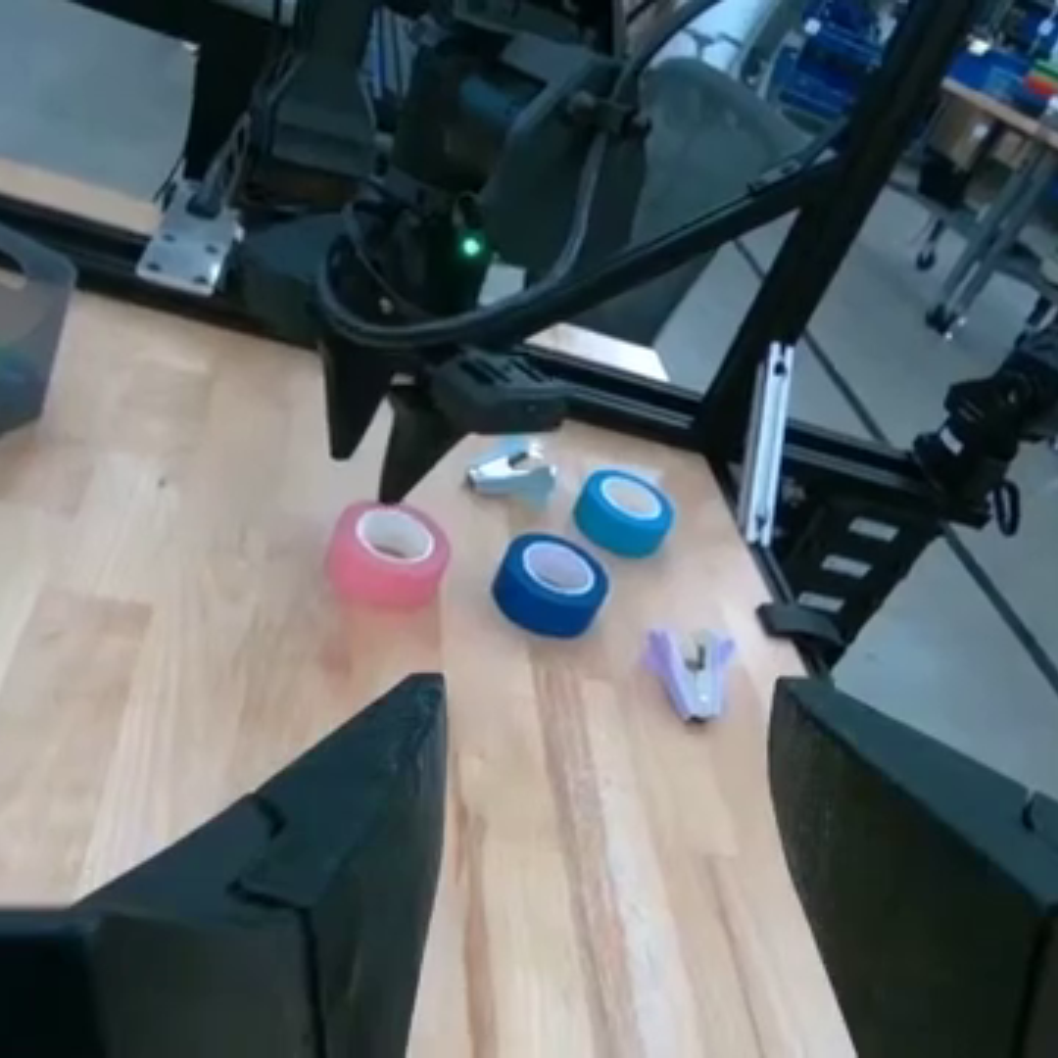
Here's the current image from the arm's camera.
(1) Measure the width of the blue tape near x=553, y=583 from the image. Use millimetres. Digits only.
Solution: 55
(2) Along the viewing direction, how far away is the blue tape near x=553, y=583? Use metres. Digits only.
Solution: 0.514
